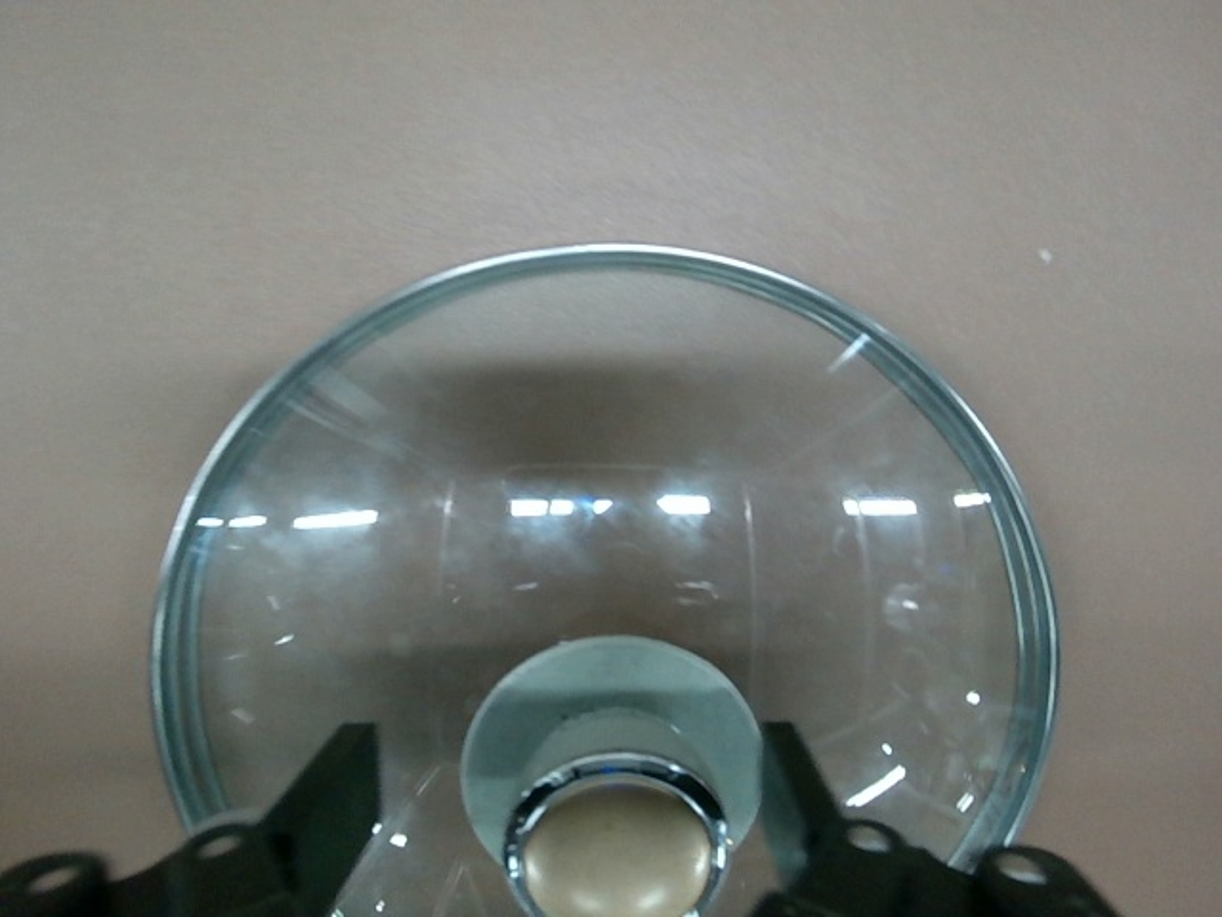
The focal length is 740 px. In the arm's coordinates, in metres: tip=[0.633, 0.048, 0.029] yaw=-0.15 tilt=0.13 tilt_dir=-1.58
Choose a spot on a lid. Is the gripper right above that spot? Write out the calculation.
Lid: pixel (592, 440)
Where the gripper would land: (570, 746)
Offset right in the picture ≈ 0.006 m
Offset up in the picture ≈ 0.063 m
Picture right, in the arm's axes = (cos(yaw), sin(yaw)) = (cos(-0.15), sin(-0.15)) = (0.989, -0.149)
Picture up, in the arm's axes = (-sin(yaw), cos(yaw)) = (0.149, 0.989)
Move = offset right × picture right + offset up × picture up = 0.006 × (0.989, -0.149) + 0.063 × (0.149, 0.989) = (0.015, 0.061) m
Target = tip + move = (0.633, 0.048) + (0.015, 0.061) = (0.648, 0.109) m
Length of the move = √(0.015² + 0.061²) = 0.063 m
Lined up (within 0.02 m)? 0.063 ≥ 0.02, so no
